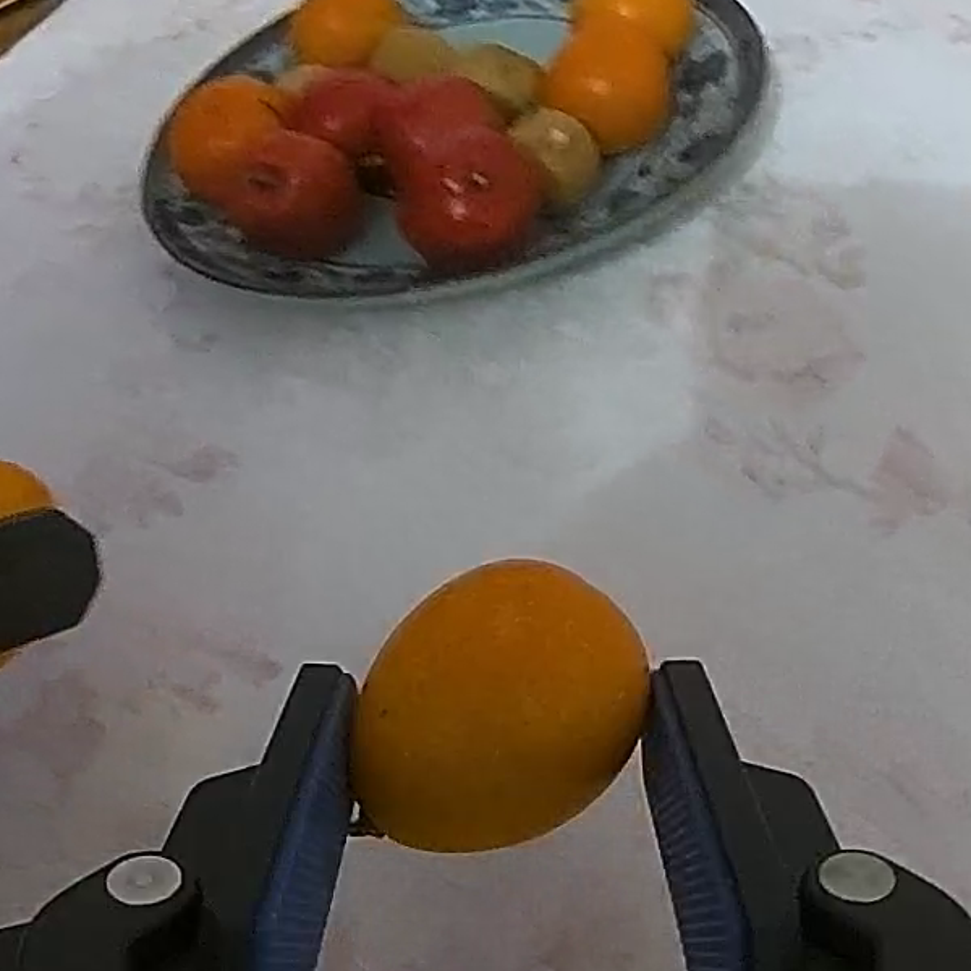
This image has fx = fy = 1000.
- i need the depth for the red apple at x=293, y=191
- Approximately 223 millimetres
- Kindly provide the distance between the red apple at x=293, y=191 and the orange at x=500, y=709.
- Approximately 152 millimetres
- Tell me the width of the orange at x=500, y=709 in the real world.
- Approximately 39 millimetres
- How far should the jaws open to grab the red apple at x=293, y=191?
- Approximately 33 millimetres
- Need depth of the orange at x=500, y=709 from the camera.
- Approximately 108 millimetres
